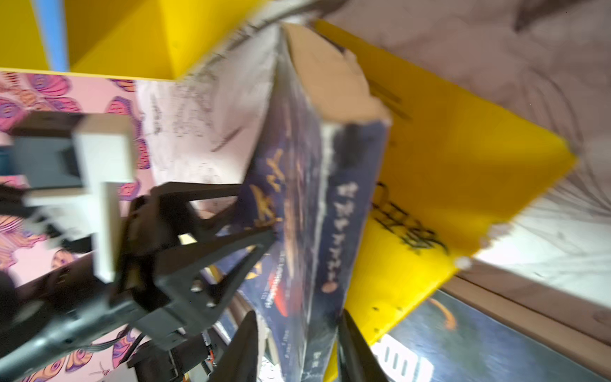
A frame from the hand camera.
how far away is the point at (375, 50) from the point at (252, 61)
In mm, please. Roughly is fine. 144
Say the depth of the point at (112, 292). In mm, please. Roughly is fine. 131
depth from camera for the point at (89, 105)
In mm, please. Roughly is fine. 562
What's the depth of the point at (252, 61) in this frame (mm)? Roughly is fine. 226
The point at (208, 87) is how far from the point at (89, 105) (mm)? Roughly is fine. 492
